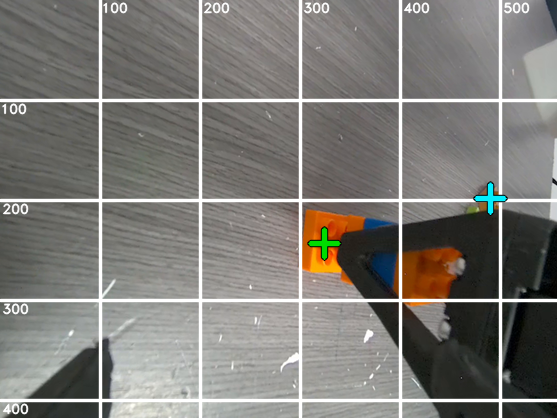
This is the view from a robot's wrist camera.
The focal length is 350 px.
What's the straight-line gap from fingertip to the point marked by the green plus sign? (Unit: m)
0.112 m
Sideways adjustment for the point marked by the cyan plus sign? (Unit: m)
0.253 m to the right
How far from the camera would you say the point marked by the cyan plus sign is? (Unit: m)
0.391 m
